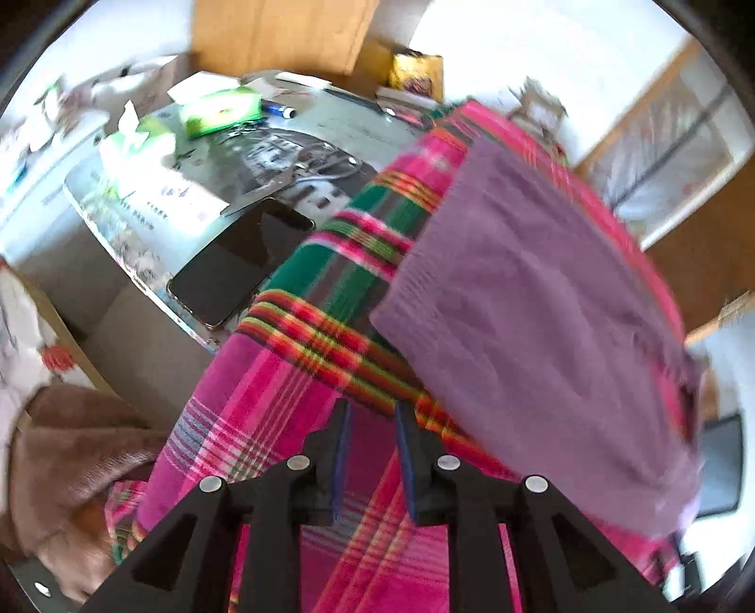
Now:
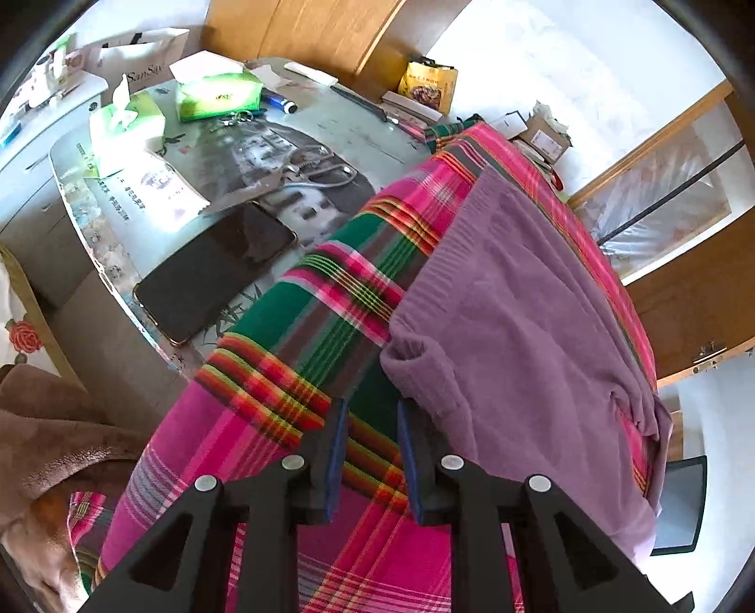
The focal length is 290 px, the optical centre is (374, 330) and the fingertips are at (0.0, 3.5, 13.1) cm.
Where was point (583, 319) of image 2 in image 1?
[594, 263]
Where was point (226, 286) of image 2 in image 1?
[254, 273]
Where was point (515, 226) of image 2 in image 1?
[514, 184]
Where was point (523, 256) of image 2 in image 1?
[524, 209]
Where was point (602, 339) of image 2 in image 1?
[617, 282]
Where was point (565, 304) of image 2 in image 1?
[573, 250]
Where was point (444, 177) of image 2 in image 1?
[440, 149]
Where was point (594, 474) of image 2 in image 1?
[628, 415]
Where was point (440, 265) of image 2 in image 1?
[443, 217]
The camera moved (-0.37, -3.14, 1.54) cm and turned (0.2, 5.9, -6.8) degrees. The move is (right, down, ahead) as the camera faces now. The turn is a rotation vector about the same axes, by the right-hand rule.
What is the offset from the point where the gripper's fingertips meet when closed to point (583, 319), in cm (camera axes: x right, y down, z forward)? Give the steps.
Match in image 1: (594, 263)
Lens distortion: too large to triangulate
Depth by eye ≈ 22.7 cm
Right of the camera ≈ 20.2 cm
Down from the camera ≈ -1.1 cm
Offset = (right, down, depth) - fingertips = (20.2, -1.1, 22.7) - (0.0, 3.5, 13.1) = (20.2, -4.6, 9.6) cm
Between the fingers? no
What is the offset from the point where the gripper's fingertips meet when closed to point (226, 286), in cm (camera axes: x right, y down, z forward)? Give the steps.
Match in image 1: (254, 273)
Lens distortion: too large to triangulate
Depth by eye ≈ 23.7 cm
Right of the camera ≈ -13.4 cm
Down from the camera ≈ -4.0 cm
Offset = (right, down, depth) - fingertips = (-13.4, -4.0, 23.7) - (0.0, 3.5, 13.1) = (-13.4, -7.5, 10.6) cm
Between the fingers? no
